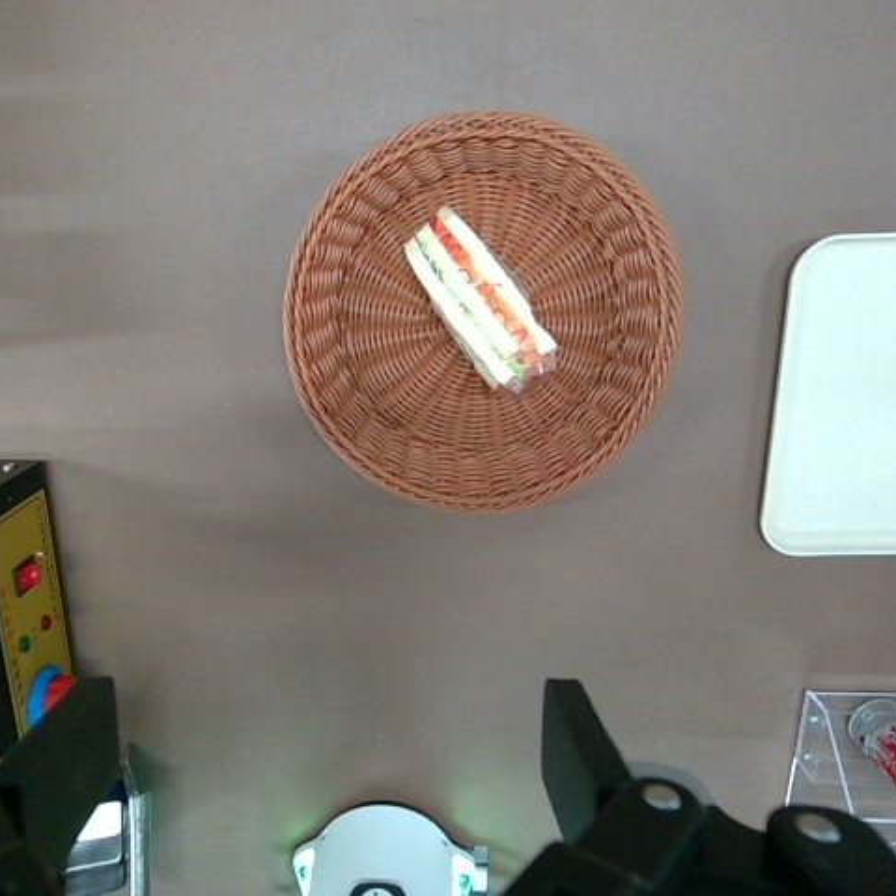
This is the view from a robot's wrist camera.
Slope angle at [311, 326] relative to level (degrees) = 57
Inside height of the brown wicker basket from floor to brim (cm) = 4.8
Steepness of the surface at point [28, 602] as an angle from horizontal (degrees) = 89
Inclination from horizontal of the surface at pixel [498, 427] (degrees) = 2
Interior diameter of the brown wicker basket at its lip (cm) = 27.4
